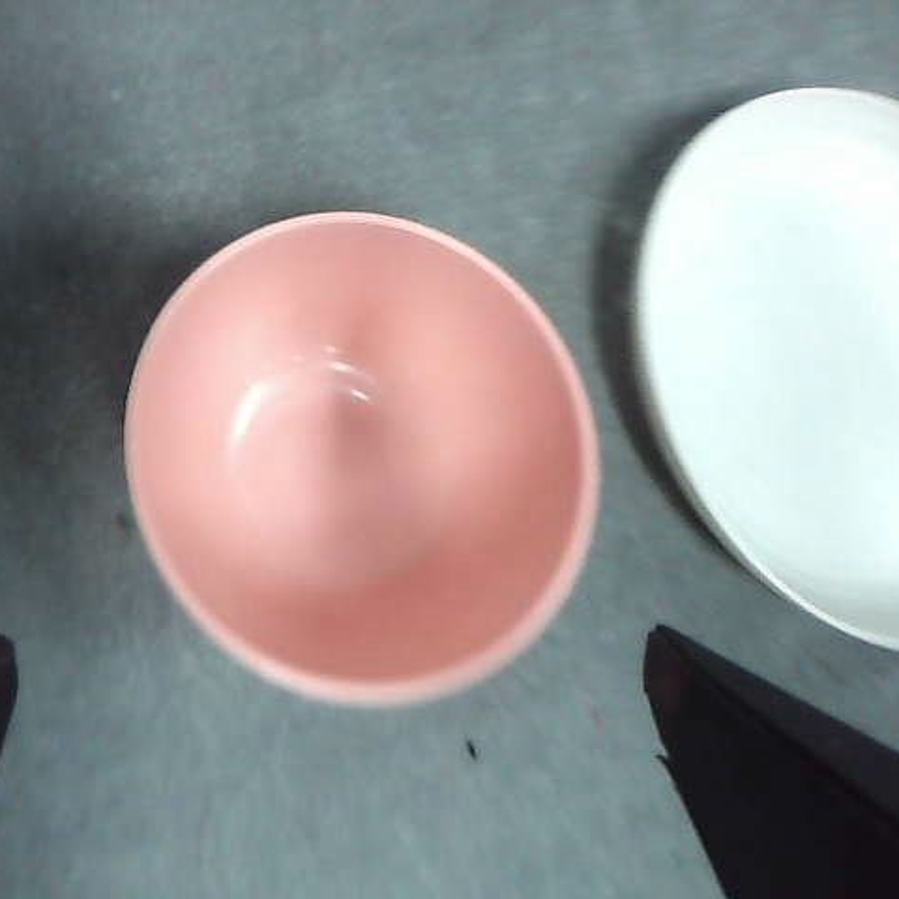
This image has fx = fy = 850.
My fingers need to get to the white plate seen at (780, 253). Left or right, up or down, forward or back, by how much each? Round it. Answer in a sentence.
Answer: Your fingertips get to the white plate seen at (780, 253) if you move the hand 16 centimetres to the right, 3 centimetres up and 22 centimetres forward.
Measure the gap from the fingertips to the bowl seen at (364, 454). Round it. Reply in plain English.
Answer: Distance from the fingertips to the bowl seen at (364, 454): 14 centimetres.
